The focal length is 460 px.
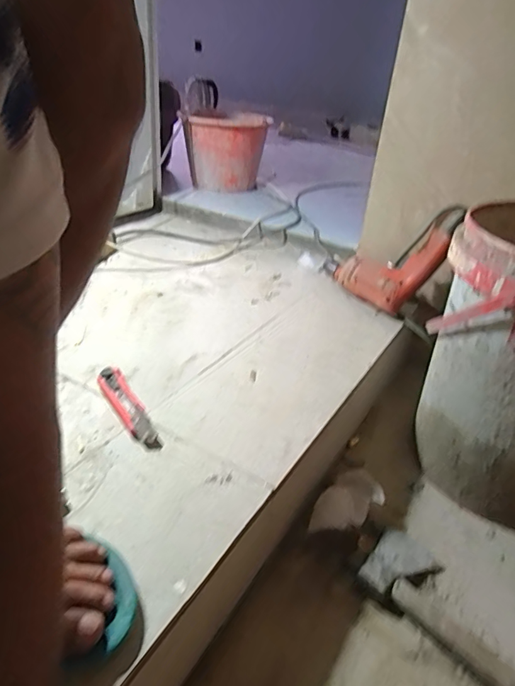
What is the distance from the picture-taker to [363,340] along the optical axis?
0.786 metres

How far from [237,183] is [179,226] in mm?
302

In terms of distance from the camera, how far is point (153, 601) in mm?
394

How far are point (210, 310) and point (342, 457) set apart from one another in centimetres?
34.6

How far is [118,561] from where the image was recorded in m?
0.403

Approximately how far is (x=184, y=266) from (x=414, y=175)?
1.591 ft

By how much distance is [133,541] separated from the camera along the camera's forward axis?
44.7cm

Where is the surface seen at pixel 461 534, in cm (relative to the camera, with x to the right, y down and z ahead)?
(27.6, 25.9, 62.4)

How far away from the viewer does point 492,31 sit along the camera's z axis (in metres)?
0.800

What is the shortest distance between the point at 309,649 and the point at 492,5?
1011 millimetres

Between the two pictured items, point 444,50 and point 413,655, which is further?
point 444,50

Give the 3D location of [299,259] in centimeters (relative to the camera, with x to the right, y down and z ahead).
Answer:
(9.6, -18.9, 104.3)

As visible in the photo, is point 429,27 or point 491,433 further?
point 429,27

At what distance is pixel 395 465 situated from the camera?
27.88 inches

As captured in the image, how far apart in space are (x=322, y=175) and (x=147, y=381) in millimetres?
1424

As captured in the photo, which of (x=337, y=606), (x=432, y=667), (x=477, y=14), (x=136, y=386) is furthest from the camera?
(x=477, y=14)

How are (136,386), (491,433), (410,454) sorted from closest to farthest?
(491,433), (136,386), (410,454)

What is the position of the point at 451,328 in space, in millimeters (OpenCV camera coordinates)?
(256, -19, 608)

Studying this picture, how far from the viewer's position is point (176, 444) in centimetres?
55.0

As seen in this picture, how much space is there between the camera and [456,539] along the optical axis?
0.617m

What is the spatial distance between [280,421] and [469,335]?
0.262m

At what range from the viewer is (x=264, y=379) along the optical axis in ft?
2.210
